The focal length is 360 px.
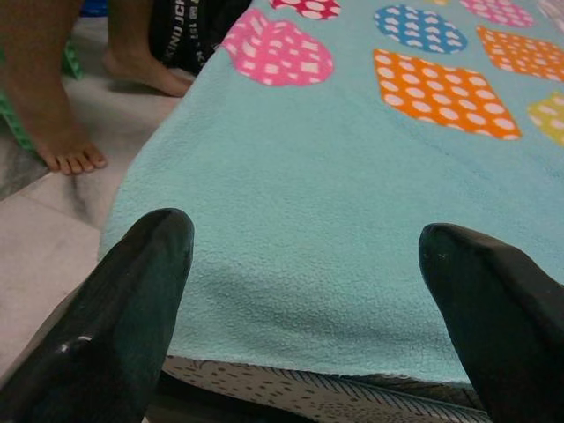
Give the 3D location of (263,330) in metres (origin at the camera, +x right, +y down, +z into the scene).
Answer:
(-0.013, 0.066, 0.194)

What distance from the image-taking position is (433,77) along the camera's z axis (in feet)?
1.309

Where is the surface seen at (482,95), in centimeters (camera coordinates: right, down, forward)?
(21.2, -12.4, 38.9)

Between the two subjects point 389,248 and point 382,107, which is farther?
point 382,107

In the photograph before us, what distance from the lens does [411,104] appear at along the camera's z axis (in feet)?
1.137

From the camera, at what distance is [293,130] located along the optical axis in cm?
28.1

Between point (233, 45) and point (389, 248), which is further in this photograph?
point (233, 45)

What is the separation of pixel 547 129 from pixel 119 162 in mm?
782

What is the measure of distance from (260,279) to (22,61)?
2.035 ft

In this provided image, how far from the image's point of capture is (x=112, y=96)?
92.0 cm

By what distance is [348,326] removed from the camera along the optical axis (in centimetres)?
19.9

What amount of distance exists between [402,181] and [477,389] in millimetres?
204

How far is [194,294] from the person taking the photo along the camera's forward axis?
0.631 feet

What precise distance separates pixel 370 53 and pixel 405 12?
172 mm

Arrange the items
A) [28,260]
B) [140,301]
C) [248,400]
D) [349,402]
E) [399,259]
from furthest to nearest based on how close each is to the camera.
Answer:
[28,260]
[248,400]
[349,402]
[399,259]
[140,301]

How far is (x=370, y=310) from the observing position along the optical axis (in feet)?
0.654

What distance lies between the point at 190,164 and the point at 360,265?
0.126 metres

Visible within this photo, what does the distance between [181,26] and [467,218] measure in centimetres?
92.5

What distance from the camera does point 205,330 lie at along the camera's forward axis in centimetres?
19.2

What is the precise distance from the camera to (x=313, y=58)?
1.208 feet

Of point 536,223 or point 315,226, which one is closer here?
point 315,226

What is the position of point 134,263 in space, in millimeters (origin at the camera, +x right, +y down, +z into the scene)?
(-29, 10, 69)

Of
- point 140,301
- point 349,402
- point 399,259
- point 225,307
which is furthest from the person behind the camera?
point 349,402
